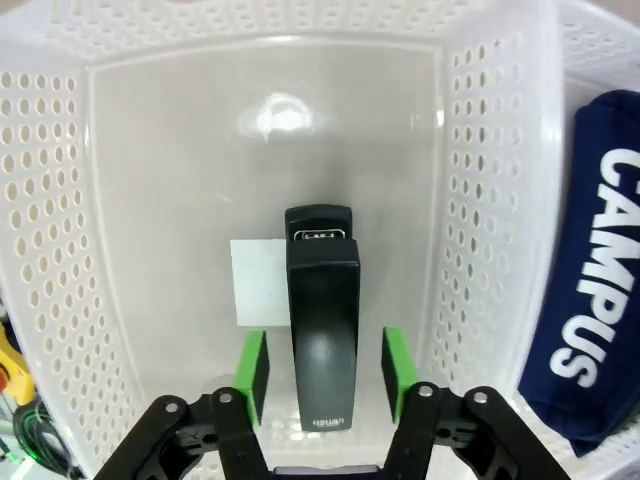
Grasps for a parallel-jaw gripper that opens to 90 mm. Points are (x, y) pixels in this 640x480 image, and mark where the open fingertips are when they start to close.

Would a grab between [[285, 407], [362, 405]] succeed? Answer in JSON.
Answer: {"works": false, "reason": "off_balance"}

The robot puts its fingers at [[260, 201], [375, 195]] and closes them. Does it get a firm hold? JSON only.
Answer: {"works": false, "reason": "slips"}

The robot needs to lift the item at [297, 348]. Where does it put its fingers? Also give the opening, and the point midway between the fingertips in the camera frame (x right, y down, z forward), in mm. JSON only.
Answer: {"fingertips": [[272, 333], [371, 329]], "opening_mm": 49, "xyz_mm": [1, 42, 177]}

